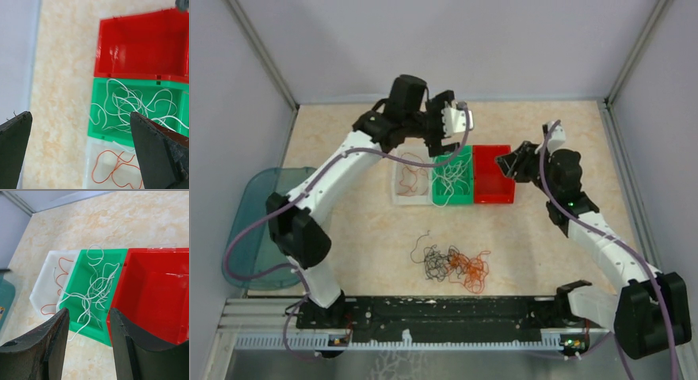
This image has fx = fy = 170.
Along the camera's viewing axis, the red bin at (146, 43) is 0.37m out.
The fingertips would come level with the green bin at (187, 114) after a forward move of 0.08m.
To line up with the green bin at (187, 114), the gripper must shift right.
Aligning the TCP with the red bin at (146, 43) requires a shift to the right.
